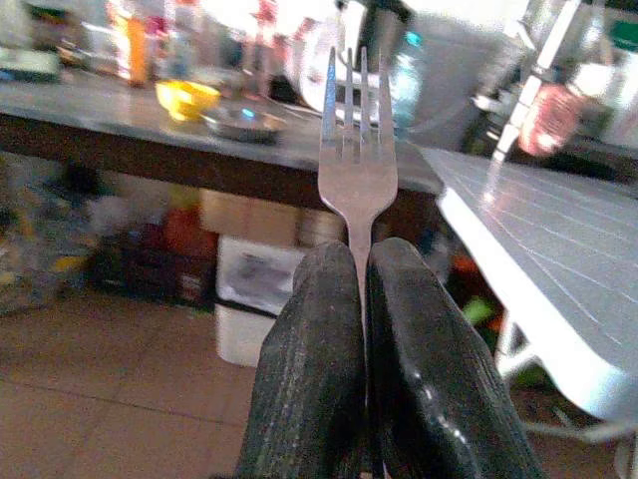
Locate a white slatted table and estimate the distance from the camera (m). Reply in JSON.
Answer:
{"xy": [538, 239], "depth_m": 0.514}

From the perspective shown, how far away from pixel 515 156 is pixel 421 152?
259 millimetres

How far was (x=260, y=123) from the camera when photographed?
2.530 feet

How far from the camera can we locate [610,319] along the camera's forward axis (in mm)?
356

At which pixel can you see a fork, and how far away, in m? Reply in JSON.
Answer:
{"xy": [358, 184], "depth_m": 0.122}

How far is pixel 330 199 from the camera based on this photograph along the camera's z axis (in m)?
0.12

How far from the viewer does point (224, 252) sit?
126.9 centimetres

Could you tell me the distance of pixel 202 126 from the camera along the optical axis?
76.3 cm

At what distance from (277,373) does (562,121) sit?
3.412 ft

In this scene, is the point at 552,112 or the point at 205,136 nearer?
the point at 205,136

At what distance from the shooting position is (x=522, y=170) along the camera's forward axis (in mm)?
922

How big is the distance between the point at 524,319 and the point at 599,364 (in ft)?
0.31

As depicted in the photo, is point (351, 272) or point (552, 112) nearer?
point (351, 272)

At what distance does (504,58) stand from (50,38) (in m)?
1.26

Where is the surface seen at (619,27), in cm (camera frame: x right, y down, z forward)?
(79.0, -54.7, 108.4)

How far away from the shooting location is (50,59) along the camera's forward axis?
103.0 centimetres

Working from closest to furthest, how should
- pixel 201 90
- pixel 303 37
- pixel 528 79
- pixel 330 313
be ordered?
pixel 330 313, pixel 201 90, pixel 528 79, pixel 303 37

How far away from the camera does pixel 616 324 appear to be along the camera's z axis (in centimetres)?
34.8

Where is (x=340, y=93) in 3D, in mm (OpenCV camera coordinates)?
(8, -56, 160)
